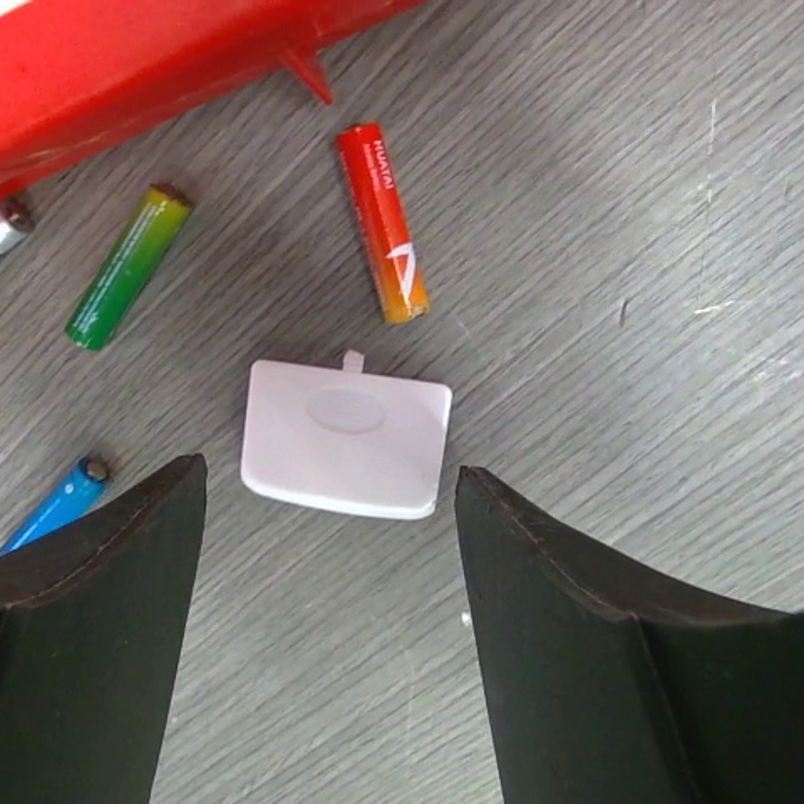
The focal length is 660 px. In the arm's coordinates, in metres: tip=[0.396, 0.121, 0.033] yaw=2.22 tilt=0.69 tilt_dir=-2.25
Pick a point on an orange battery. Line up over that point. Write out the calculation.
Orange battery: pixel (365, 159)
Spot straight below the gripper: (339, 465)
Error right in the image ≈ 0.007 m
Error up in the image ≈ 0.070 m
Image right, in the arm's axes = (cos(yaw), sin(yaw)) = (cos(2.22), sin(2.22)) = (-0.605, 0.797)
Image up, in the arm's axes = (-sin(yaw), cos(yaw)) = (-0.797, -0.605)
Move = error right × image right + error up × image up = 0.007 × (-0.605, 0.797) + 0.070 × (-0.797, -0.605) = (-0.060, -0.037) m
Target = tip + move = (0.396, 0.121) + (-0.060, -0.037) = (0.336, 0.084) m
Distance to move = √((-0.060)² + (-0.037)²) = 0.070 m
Lined up to begin with (within 0.02 m)? 0.070 ≥ 0.02, so no
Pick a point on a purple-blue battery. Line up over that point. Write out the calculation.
Purple-blue battery: pixel (79, 489)
Spot straight below the gripper: (339, 465)
Error right in the image ≈ -0.066 m
Error up in the image ≈ -0.009 m
Image right, in the arm's axes = (cos(yaw), sin(yaw)) = (cos(2.22), sin(2.22)) = (-0.605, 0.797)
Image up, in the arm's axes = (-sin(yaw), cos(yaw)) = (-0.797, -0.605)
Move = error right × image right + error up × image up = -0.066 × (-0.605, 0.797) + (-0.009) × (-0.797, -0.605) = (0.047, -0.047) m
Target = tip + move = (0.396, 0.121) + (0.047, -0.047) = (0.443, 0.074) m
Distance to move = √(0.047² + (-0.047)²) = 0.066 m
Lined up to begin with (within 0.02 m)? 0.066 ≥ 0.02, so no
